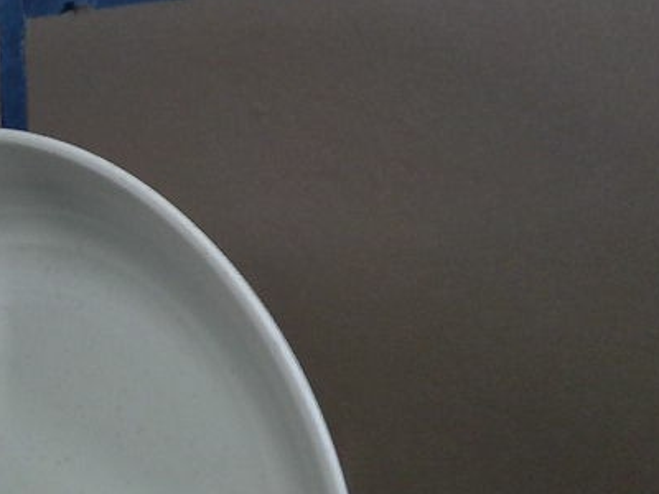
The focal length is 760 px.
What's the depth to the spot at pixel x=519, y=145?
Approx. 0.205 m

Please tell me the depth of the spot at pixel x=272, y=22 as seen from the camera.
Approx. 0.216 m

how far the spot at pixel x=572, y=491 from the spot at pixel x=274, y=244
Approx. 0.101 m

How far is the spot at pixel x=519, y=145 away from the spot at pixel x=271, y=203?
Approx. 0.070 m

The spot at pixel x=274, y=244 is how far from the camera?
Approx. 0.217 m

So how far away from us is the spot at pixel x=572, y=491 in this picture?
Approx. 0.204 m

